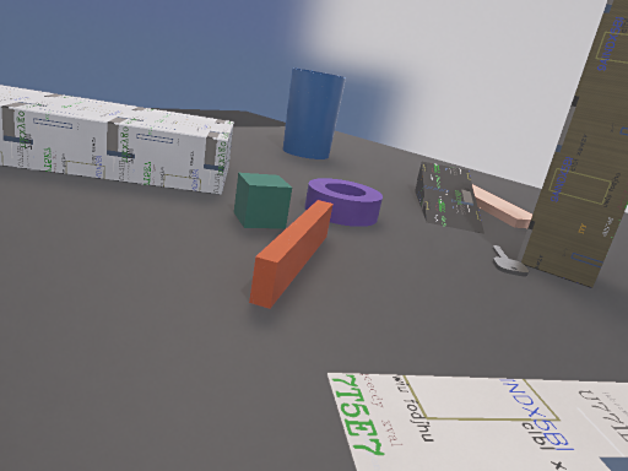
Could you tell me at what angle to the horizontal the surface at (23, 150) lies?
around 90°
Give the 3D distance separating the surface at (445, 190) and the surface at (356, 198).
around 0.125 m
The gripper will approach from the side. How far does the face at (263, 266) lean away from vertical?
around 1°
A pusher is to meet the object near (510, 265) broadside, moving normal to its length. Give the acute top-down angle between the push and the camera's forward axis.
around 84°
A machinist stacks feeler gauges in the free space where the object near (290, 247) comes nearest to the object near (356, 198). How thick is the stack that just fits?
around 0.031 m
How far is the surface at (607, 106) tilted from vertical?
around 0°
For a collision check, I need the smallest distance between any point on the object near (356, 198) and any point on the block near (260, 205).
around 0.030 m
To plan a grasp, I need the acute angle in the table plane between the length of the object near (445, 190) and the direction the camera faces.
around 3°
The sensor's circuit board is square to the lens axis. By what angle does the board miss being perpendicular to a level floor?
around 20°
